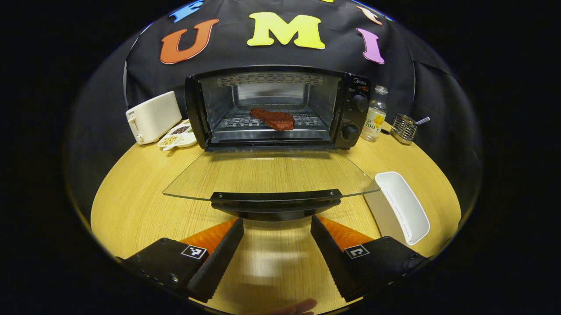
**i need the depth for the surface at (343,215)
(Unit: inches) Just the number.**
7

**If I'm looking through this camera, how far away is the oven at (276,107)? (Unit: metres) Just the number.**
0.40

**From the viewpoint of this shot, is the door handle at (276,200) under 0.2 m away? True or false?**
true

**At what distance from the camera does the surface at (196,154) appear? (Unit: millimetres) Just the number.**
286

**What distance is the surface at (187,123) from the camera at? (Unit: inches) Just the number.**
17

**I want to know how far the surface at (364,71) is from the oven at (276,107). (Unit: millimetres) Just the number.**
514

